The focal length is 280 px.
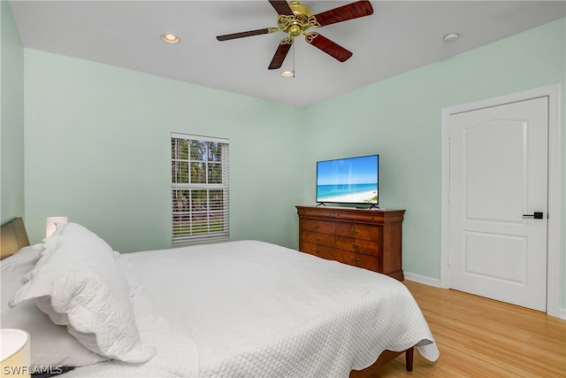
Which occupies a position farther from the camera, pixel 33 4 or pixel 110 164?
pixel 110 164

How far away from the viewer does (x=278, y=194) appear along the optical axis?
4828 millimetres

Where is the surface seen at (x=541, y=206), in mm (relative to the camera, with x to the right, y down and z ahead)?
(2438, 167, 2629)

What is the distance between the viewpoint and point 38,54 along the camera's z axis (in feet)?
9.80

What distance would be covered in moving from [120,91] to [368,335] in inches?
145

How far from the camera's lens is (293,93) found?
4.40 metres

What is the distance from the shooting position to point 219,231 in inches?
167

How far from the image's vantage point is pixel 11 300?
78 centimetres

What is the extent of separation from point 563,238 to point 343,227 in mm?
2135

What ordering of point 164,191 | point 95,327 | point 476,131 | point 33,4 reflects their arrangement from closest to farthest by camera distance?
point 95,327 → point 33,4 → point 476,131 → point 164,191

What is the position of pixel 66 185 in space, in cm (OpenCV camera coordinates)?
(-242, -4, 312)

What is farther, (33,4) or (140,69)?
(140,69)

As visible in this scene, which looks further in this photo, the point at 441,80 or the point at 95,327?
the point at 441,80

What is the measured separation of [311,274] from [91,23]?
2899mm

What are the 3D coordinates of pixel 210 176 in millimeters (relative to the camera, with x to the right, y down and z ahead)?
(-1091, -185, 4172)

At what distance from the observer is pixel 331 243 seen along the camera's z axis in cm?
398

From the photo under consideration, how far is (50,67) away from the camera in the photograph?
3047mm

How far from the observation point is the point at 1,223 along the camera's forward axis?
79.2 inches

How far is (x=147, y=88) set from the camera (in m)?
3.60

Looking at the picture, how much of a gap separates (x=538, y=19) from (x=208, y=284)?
355 cm

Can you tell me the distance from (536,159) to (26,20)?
484 centimetres

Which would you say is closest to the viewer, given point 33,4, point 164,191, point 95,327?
point 95,327

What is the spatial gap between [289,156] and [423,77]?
2376mm
